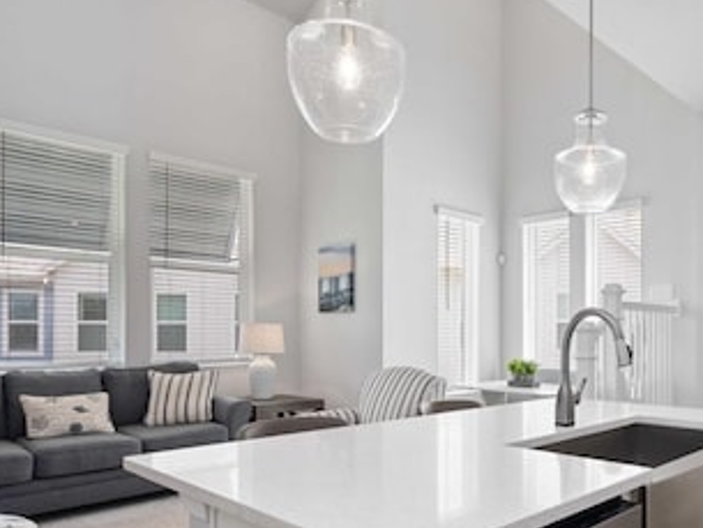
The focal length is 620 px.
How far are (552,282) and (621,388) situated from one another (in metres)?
2.05

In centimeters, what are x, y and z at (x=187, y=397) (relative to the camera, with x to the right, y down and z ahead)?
(-125, 111, 543)

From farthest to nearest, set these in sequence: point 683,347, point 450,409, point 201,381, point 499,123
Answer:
point 499,123, point 201,381, point 683,347, point 450,409

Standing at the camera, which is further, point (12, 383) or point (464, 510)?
point (12, 383)

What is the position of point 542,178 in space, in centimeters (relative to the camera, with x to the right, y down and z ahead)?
(199, -88, 628)

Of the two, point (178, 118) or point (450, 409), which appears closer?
point (450, 409)

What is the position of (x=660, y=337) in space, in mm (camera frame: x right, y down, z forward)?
(2583, 605, 4771)

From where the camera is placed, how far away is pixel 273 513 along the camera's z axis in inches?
44.1

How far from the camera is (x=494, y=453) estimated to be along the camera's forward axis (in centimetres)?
156

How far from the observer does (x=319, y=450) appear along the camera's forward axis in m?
1.69

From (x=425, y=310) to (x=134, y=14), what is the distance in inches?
135

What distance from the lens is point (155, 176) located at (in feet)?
19.8

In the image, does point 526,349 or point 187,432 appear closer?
point 187,432

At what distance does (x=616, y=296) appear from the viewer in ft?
14.4

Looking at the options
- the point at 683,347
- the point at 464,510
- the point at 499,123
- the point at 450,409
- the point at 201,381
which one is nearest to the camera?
the point at 464,510

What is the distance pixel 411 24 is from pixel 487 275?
8.12 feet

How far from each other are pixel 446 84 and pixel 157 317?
11.1 feet

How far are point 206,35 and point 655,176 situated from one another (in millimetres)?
4258

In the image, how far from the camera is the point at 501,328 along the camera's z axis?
21.4 ft

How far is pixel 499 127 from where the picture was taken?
22.1 ft

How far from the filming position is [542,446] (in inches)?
70.4

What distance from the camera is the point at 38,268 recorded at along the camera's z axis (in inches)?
217

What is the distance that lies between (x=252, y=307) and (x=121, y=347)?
3.85 ft
